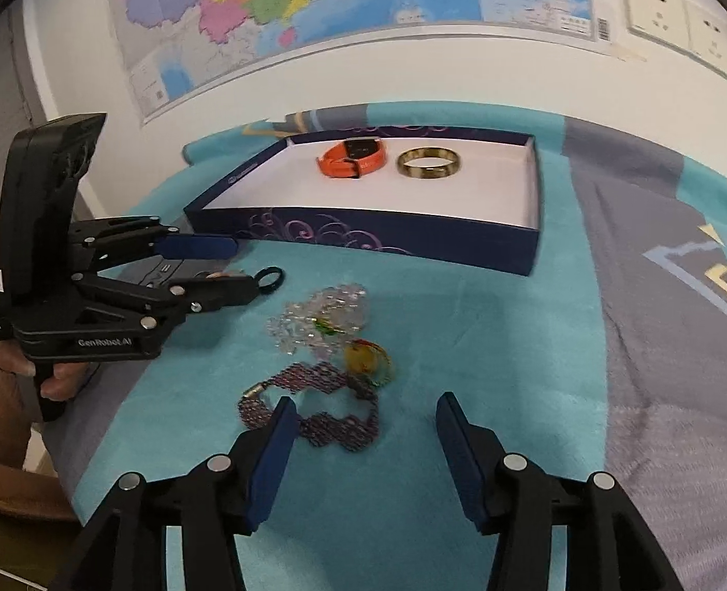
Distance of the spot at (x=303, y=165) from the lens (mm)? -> 352
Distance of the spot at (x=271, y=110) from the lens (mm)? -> 456
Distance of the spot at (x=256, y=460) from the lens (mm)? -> 74
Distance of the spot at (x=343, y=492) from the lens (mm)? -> 104
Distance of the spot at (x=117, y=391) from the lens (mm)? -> 160
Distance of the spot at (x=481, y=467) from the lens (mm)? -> 69
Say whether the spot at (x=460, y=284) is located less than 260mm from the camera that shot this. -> Yes.
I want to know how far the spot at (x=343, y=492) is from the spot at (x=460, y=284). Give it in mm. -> 122
